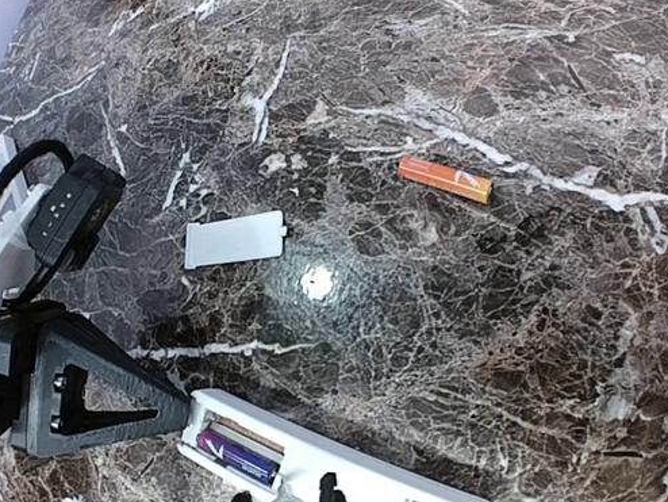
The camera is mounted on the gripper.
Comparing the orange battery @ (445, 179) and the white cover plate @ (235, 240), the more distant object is the white cover plate.
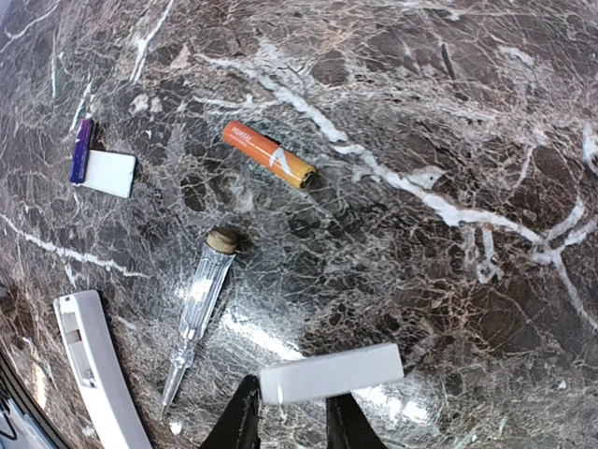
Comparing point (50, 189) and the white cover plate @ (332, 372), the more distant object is point (50, 189).
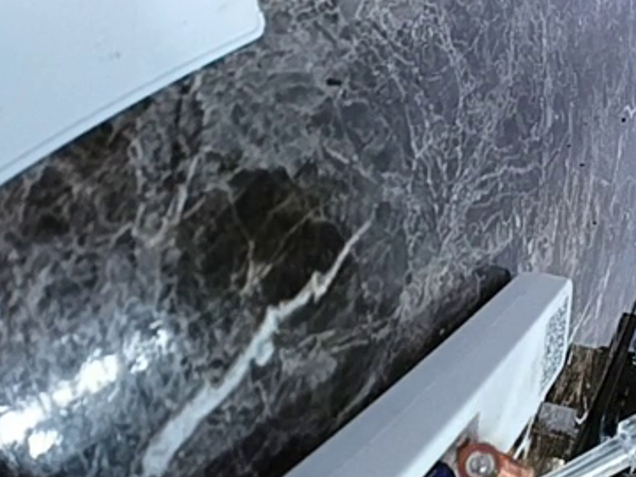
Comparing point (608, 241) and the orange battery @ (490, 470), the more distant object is point (608, 241).
